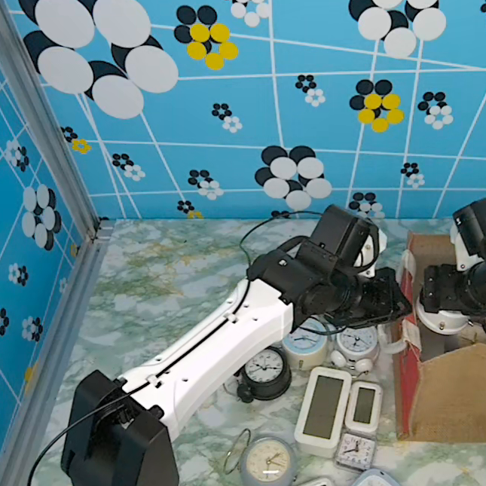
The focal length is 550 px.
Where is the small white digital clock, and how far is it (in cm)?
(363, 414), 91.6 cm
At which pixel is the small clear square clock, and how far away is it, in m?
(354, 451), 0.881 m
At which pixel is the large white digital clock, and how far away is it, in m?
(320, 426), 0.891 m
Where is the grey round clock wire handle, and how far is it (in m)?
(266, 463), 0.847 m
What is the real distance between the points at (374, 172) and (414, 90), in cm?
19.8
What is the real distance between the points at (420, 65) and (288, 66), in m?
0.24
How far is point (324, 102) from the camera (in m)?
1.05
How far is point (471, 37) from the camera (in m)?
0.95
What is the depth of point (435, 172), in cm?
117.7
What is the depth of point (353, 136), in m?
1.10
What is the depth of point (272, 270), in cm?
59.7
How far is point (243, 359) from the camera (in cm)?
55.0
